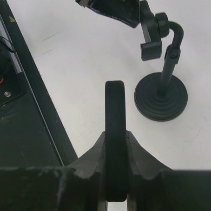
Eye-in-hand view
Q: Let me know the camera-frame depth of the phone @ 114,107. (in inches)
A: 4.6 inches from the camera.
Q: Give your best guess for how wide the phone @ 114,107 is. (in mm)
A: Roughly 13 millimeters.
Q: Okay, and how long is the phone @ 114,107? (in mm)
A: I'd guess 74 millimeters.
